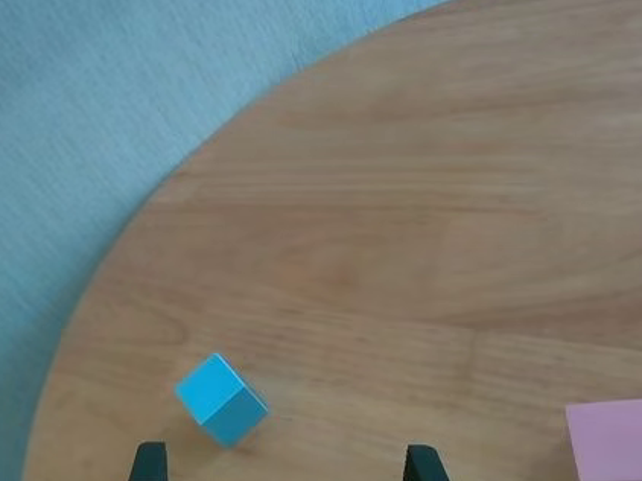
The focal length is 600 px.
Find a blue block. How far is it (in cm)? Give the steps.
Position in the image: (216, 396)
Endpoints: (193, 372), (247, 430)
Apparent size = √((247 − 193)² + (430 − 372)²) = 79 px
Physical size ≈ 4.1 cm
Distance = focal length × physical size / apparent size = 600 × 4.1 / 79 = 31.1 cm
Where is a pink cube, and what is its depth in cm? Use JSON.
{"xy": [622, 449], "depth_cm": 20.8}
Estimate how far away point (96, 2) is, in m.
0.392
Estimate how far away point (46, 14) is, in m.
0.380
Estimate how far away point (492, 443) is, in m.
0.258
